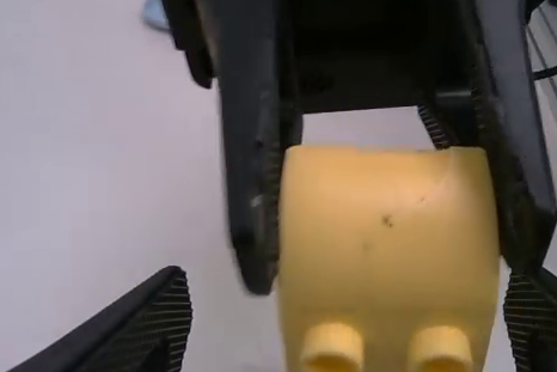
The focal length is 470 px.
I need to move sideways to line up with the block at (387, 242), and the move is 0.5 centimetres to the right.
The block at (387, 242) lies at roughly 6.5 centimetres from the camera.
Aligning the fingers with the block at (387, 242), as seen in the wrist camera, takes a vertical move of 2.9 centimetres up.
